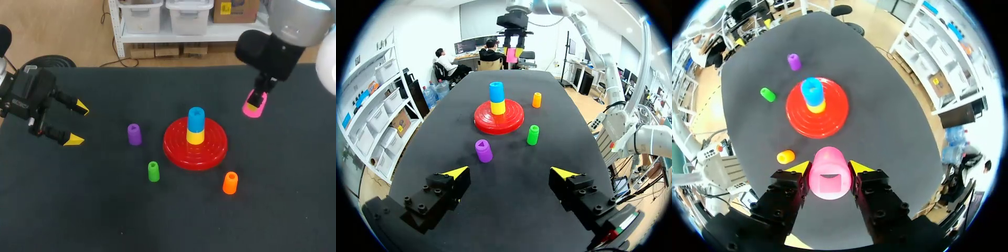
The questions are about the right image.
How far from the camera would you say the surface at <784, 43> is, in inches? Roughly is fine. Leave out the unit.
14
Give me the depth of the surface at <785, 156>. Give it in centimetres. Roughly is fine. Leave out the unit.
23
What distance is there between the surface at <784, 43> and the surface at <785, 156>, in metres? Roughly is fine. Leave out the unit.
0.44
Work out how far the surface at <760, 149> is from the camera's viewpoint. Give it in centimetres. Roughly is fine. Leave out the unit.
28
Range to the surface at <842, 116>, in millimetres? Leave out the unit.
283
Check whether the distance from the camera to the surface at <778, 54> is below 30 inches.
Yes
